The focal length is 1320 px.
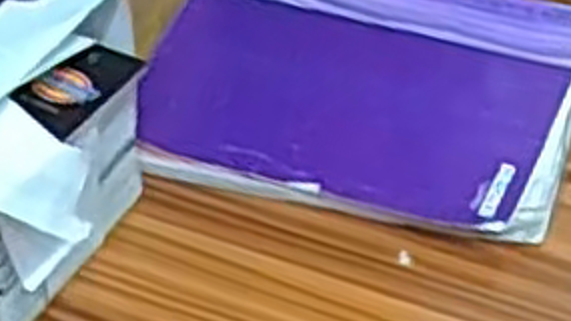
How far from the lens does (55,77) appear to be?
0.555 metres

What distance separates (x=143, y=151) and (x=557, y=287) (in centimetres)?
20.0

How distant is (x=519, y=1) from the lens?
672 millimetres

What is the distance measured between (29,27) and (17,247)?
0.092 metres

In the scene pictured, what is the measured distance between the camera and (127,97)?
57.7 cm

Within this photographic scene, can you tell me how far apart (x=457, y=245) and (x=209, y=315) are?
0.113 metres

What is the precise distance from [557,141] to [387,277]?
0.360ft

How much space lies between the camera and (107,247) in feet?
1.941

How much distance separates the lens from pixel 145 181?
618 mm

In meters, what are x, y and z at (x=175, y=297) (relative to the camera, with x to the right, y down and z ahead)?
(-0.048, 0.060, 0.575)

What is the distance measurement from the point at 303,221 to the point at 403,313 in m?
0.067

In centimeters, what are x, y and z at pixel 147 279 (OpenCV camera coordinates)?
(-6.1, 5.3, 58.1)

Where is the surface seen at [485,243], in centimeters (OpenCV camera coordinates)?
(8.7, 3.7, 58.5)

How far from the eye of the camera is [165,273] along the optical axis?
1.912ft

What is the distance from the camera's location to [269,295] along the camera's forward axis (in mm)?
573

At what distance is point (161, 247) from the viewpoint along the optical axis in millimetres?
592

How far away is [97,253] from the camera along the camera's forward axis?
58.8cm
